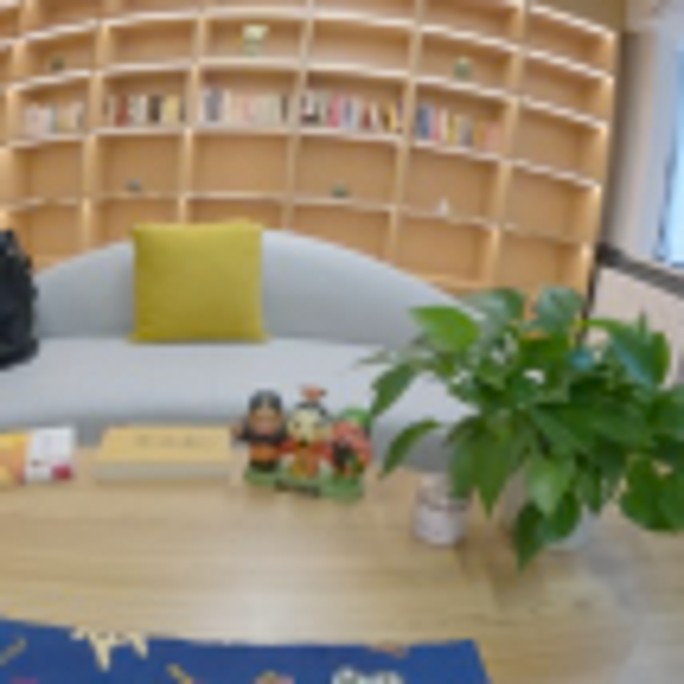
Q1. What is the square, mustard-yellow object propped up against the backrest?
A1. a cushion

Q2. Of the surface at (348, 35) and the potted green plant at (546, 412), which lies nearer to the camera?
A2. the potted green plant at (546, 412)

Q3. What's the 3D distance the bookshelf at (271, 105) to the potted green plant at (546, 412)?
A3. around 282 cm

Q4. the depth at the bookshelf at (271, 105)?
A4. around 292 cm

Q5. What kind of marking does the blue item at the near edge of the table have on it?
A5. pale, light-coloured shapes

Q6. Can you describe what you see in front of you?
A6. A wooden table holds a leafy plant, a colourful set of figurines and a yellowish box, with a light grey sofa and a large wooden bookshelf behind it.

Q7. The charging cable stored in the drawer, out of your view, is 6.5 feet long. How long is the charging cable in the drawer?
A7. The charging cable in the drawer is 6.5 feet long.

